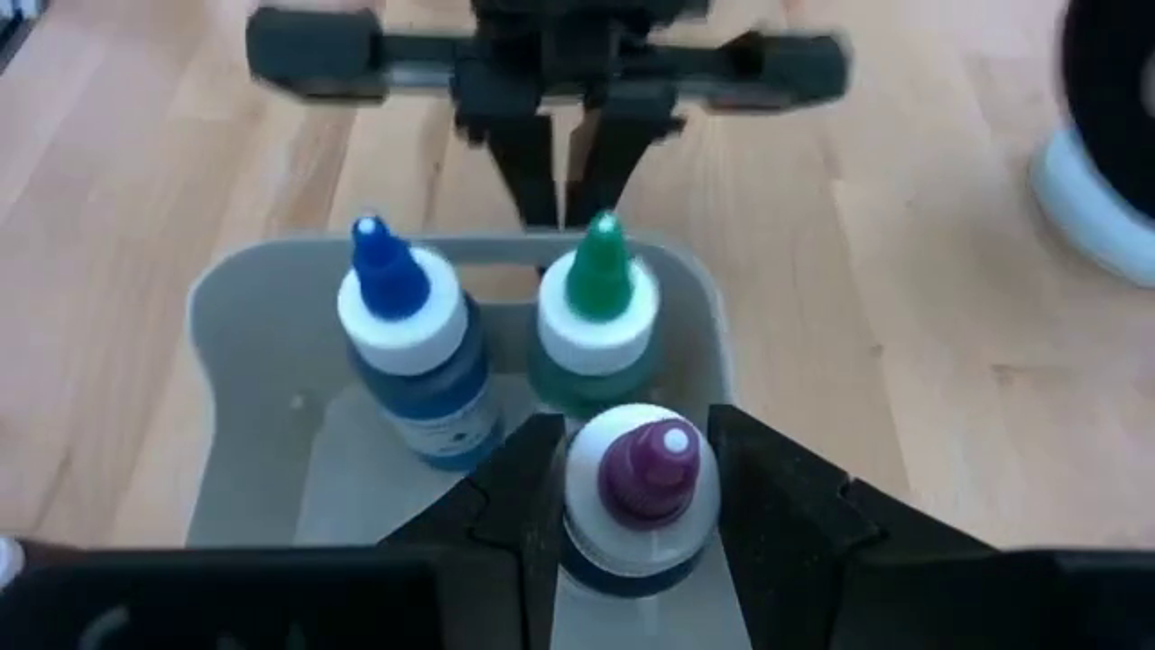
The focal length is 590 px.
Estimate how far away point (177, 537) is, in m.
0.197
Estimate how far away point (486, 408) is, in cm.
17.4
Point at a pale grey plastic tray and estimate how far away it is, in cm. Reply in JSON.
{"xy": [314, 479], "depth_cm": 20.4}
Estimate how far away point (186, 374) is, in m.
0.224
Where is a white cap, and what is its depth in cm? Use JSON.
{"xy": [596, 349], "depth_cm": 12.4}
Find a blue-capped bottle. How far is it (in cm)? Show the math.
Pixel: (410, 318)
Endpoints: (353, 362), (480, 323)
Size in pixels = √((480 - 353)² + (362 - 323)²) = 133 px
Real size ≈ 3.1 cm
Depth = focal length · real size / size in pixels = 590 · 3.1 / 133 = 13.8 cm
